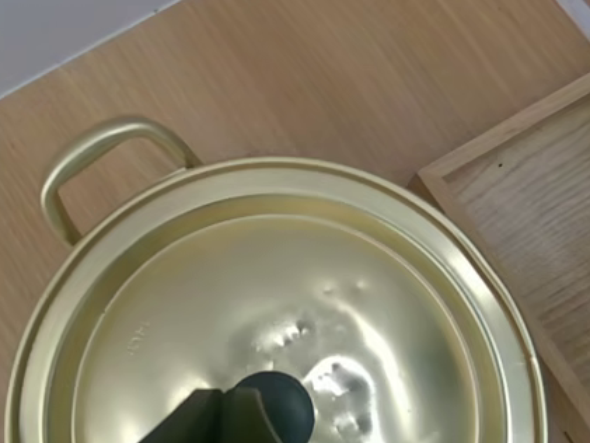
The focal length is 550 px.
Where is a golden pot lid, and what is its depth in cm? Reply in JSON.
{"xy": [309, 271], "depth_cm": 18.3}
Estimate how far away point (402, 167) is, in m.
0.266
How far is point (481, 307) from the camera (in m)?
0.176
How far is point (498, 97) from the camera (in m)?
0.271
